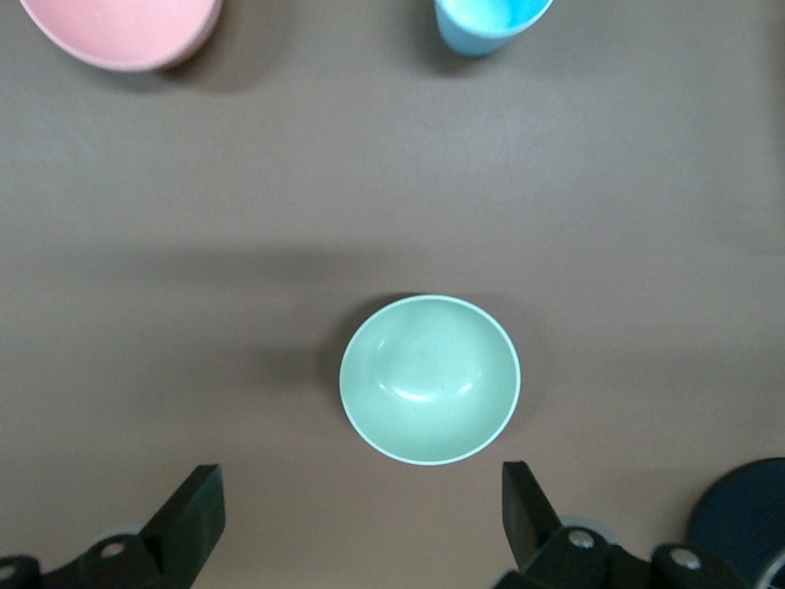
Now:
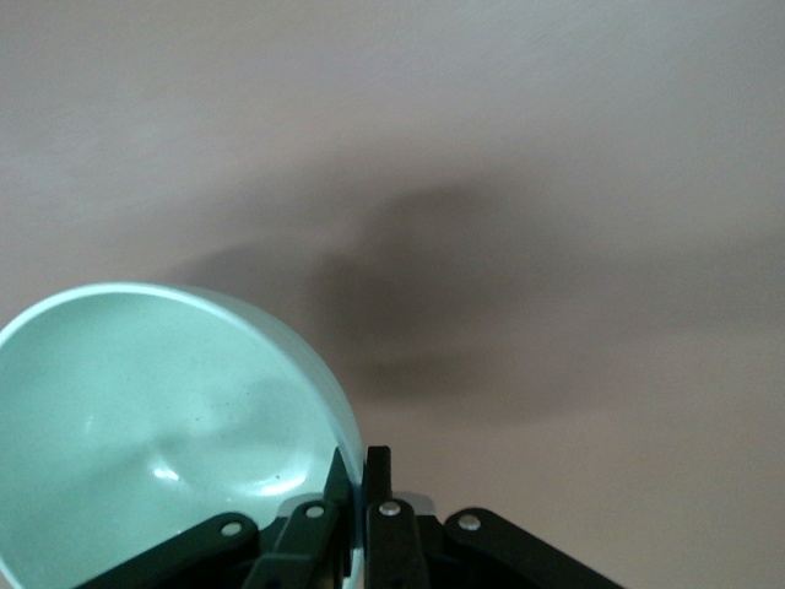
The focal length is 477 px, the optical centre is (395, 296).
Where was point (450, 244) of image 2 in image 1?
[320, 334]
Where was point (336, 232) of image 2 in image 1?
[256, 309]
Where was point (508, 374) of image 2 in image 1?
[334, 420]
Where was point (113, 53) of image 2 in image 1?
[158, 171]
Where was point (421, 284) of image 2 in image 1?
[297, 352]
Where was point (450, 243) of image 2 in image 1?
[321, 333]
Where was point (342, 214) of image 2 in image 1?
[264, 299]
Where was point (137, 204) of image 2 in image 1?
[134, 255]
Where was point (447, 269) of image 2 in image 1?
[315, 347]
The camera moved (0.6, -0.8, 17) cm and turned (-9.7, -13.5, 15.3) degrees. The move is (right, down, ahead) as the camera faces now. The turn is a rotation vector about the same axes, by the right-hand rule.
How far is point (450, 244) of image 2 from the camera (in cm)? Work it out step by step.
In image 1: (320, 334)
Lens distortion: small
With the camera's turn undone = (320, 334) rotated by (9.7, 13.5, -15.3) degrees = (434, 257)
Shift in x = 434 - 450 = -16 px
Pixels from centre = 434 - 395 = 39 px
Depth = (focal length · move right - pixels from centre · move ahead) / shift = (477 · 0.6 - 39 · 17) / (-16) = (286.2 - 663) / (-16) = -376.8 / (-16) = 23.6 cm
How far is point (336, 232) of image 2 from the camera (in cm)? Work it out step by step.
In image 1: (256, 309)
Lens distortion: small
With the camera's turn undone = (256, 309) rotated by (9.7, 13.5, -15.3) degrees = (368, 250)
Shift in x = 368 - 336 = 32 px
Pixels from centre = 368 - 395 = -27 px
Depth = (focal length · move right - pixels from centre · move ahead) / shift = (477 · 0.6 - (-27) · 17) / 32 = (286.2 - (-459)) / 32 = 745.2 / 32 = 23.3 cm
